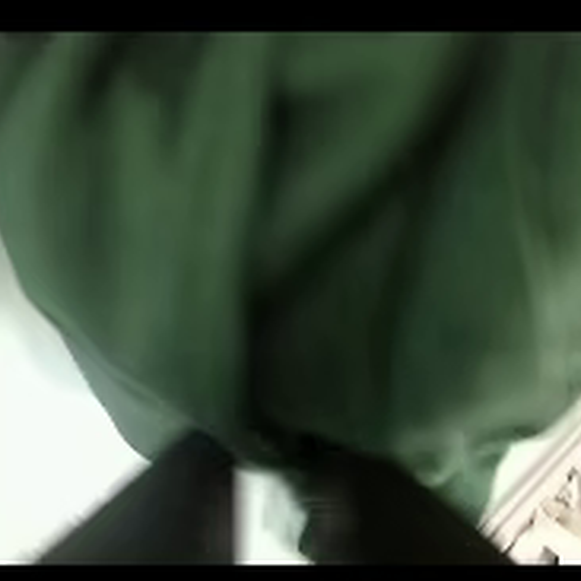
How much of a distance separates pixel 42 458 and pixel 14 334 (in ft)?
0.112

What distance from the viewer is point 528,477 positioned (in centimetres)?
43.8

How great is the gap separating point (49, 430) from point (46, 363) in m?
0.018

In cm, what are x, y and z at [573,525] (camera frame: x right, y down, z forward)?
(15.9, 13.2, 42.6)

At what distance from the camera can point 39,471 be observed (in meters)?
0.185

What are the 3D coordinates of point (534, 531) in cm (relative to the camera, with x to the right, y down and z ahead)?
(14.0, 13.9, 43.5)

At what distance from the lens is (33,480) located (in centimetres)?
18.4

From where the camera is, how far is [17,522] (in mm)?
183

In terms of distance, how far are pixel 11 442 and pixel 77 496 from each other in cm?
2.8

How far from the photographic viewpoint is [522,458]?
0.427 m

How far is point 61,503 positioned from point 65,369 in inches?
1.43

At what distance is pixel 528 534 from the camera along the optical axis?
0.438 meters

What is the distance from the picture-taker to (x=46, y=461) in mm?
185

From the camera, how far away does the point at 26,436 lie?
0.179m

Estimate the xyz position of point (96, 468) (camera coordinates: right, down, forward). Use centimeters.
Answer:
(-5.1, 4.6, 19.8)

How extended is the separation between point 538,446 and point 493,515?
5.2 cm

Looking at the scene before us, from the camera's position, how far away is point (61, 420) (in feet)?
0.610
